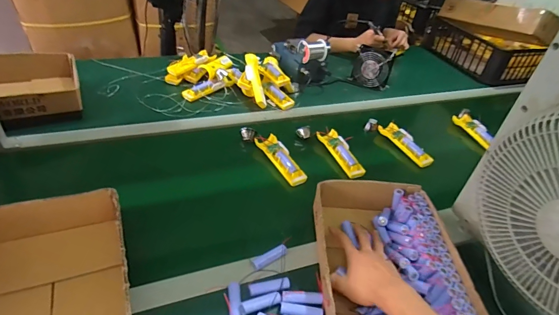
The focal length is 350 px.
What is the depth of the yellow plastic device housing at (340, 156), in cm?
86.2
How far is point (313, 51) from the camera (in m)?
1.076
